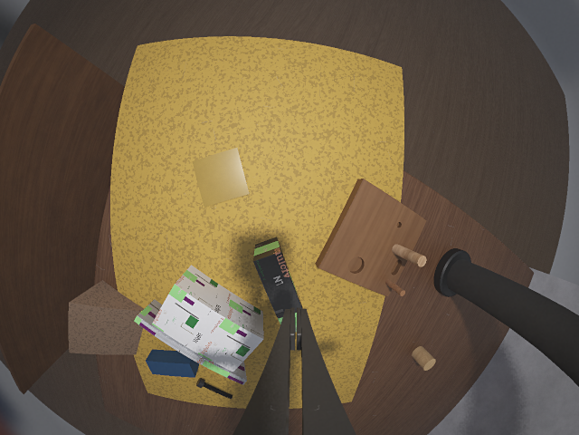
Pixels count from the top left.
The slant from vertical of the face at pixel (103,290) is 0 degrees.
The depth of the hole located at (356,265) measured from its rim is 0.8 centimetres.
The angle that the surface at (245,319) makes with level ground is 90 degrees.
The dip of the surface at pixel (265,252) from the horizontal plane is 89 degrees.
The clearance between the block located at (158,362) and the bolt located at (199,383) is 2.9 centimetres.
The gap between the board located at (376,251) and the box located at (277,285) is 3.7 centimetres.
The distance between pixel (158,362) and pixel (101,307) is 12.4 centimetres.
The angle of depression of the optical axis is 80 degrees.
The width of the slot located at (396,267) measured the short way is 1.3 centimetres.
